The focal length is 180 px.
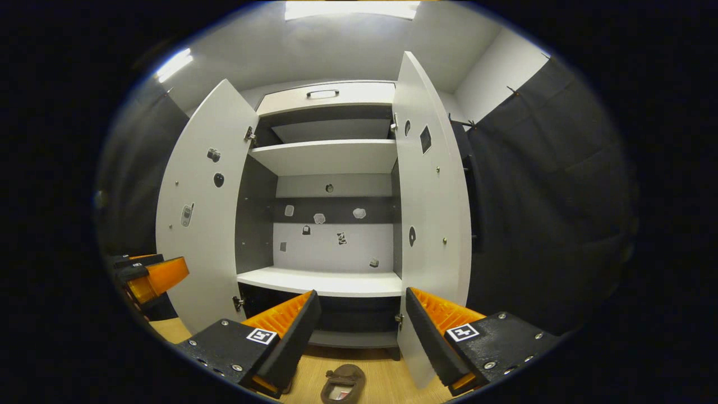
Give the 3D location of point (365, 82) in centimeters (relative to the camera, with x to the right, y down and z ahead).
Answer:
(2.3, -53.7, 53.1)

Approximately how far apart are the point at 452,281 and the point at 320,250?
0.61 m

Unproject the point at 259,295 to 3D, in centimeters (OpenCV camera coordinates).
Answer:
(-37.8, 38.6, 52.3)

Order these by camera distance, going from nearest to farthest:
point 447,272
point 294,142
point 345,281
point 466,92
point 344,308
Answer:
1. point 447,272
2. point 345,281
3. point 344,308
4. point 294,142
5. point 466,92

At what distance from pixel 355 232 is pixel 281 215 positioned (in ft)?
1.08

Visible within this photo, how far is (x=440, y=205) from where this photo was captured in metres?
0.21

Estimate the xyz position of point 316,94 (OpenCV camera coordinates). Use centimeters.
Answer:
(-15.5, -45.2, 50.8)

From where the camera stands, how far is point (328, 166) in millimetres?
668

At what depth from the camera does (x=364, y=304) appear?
25.31 inches

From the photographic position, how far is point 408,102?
0.32m

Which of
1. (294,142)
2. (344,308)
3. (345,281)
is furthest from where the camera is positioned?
(294,142)

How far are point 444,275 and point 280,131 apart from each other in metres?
0.78

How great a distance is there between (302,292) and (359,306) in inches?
14.25

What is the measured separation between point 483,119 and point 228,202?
1478 millimetres

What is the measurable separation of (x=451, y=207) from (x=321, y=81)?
2.50 meters

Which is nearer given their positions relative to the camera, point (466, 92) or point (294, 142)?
point (294, 142)

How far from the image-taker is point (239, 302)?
1.216 ft

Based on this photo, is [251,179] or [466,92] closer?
[251,179]

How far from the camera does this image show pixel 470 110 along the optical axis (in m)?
1.46

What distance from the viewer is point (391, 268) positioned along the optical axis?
0.70 metres

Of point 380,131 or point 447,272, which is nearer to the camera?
point 447,272

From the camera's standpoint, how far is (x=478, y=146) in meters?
0.95

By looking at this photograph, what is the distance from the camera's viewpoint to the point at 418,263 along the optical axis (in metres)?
0.29
